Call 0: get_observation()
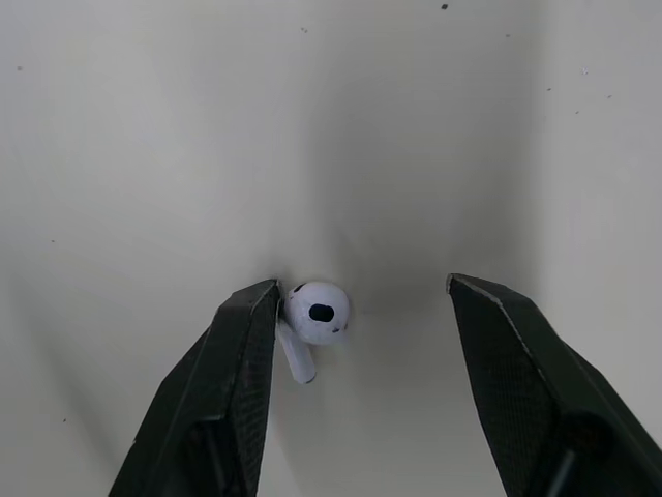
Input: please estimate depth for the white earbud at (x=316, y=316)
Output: 9.7 centimetres.
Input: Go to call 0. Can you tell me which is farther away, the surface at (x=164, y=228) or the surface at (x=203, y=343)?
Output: The surface at (x=164, y=228).
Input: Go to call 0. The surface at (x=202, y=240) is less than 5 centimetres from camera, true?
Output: No.
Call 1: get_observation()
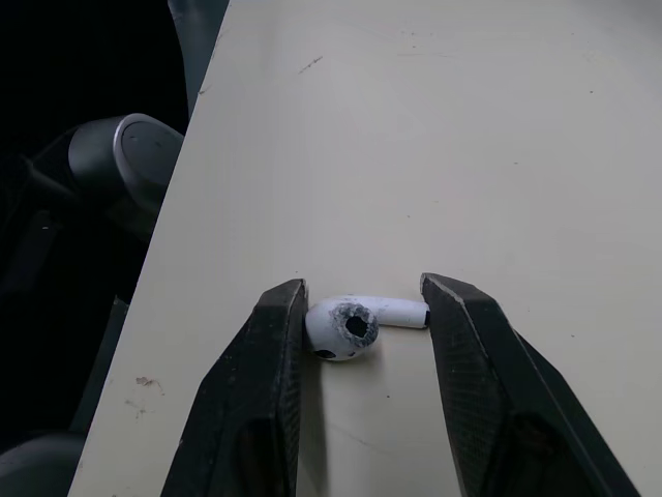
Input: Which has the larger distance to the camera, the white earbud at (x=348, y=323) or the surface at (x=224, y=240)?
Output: The surface at (x=224, y=240).
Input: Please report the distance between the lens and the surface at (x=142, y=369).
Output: 9.5 centimetres.
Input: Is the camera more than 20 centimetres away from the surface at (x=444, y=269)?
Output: No.
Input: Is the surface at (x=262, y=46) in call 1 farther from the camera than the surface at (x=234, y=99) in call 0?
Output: Yes.
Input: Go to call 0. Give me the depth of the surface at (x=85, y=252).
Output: 9.7 centimetres.
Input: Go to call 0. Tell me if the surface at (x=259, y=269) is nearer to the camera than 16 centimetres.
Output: Yes.
